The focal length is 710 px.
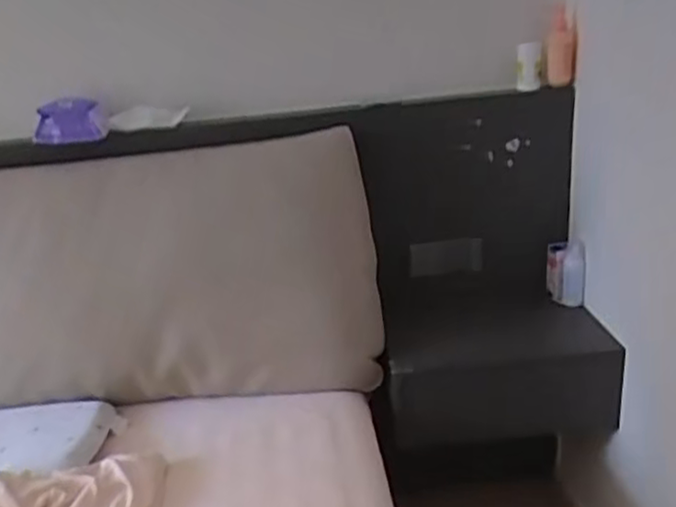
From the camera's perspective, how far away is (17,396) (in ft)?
5.106

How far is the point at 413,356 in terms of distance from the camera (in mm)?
1545

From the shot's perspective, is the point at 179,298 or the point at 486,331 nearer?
the point at 179,298

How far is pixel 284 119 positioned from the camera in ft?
4.966

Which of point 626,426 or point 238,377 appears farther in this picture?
point 626,426

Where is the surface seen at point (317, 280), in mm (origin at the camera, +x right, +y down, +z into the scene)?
(-43, 56, 1477)

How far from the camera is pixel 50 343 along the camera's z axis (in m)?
1.501

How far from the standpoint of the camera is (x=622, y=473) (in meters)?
1.878

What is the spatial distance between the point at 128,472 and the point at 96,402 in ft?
0.898

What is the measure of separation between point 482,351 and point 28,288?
3.205 ft

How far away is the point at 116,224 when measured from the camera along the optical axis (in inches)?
55.54

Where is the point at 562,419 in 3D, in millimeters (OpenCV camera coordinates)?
(517, 383, 1682)

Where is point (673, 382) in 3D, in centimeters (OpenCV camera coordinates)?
(78.6, 30.3, 172.5)

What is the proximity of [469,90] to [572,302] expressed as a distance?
0.565 metres

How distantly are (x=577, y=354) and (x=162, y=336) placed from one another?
90.6 centimetres

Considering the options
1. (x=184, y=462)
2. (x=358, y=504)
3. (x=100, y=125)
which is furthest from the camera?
(x=100, y=125)

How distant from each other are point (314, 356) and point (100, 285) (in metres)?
0.479

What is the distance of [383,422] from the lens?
1.604 meters

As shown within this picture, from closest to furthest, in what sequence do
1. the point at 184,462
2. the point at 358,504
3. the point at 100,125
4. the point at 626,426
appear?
the point at 358,504 → the point at 184,462 → the point at 100,125 → the point at 626,426

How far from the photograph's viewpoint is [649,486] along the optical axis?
1.881m

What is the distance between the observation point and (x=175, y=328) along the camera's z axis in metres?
1.502

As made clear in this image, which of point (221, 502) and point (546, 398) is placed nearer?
point (221, 502)

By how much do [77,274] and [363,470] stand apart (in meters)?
0.696
